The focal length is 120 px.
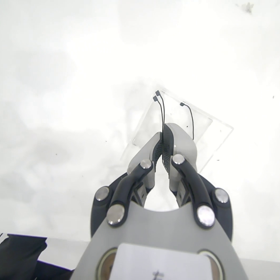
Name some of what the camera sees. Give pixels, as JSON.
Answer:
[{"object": "thin black zip tie", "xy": [162, 111]}, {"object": "clear square tray", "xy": [218, 132]}]

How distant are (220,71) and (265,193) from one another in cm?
21.7

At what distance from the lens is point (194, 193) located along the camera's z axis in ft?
0.193

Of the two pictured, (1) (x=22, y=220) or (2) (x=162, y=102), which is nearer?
(2) (x=162, y=102)

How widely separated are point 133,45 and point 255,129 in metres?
0.190

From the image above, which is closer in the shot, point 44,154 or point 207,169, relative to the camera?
point 207,169

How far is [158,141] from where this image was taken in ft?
0.340

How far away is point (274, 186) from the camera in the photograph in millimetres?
166

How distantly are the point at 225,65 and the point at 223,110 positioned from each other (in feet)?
0.174

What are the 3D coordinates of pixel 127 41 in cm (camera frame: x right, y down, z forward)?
(-1.3, -10.9, 12.8)

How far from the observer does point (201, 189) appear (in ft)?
0.194

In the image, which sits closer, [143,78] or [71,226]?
[143,78]

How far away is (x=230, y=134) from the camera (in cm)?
14.6

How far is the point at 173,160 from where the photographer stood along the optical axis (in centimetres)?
7.2

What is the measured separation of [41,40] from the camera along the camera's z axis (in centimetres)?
14.4

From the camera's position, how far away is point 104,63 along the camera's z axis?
14.1 cm

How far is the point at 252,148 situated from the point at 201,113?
97 millimetres

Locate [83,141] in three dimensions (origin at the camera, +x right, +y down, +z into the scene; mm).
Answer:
(-77, 0, 186)
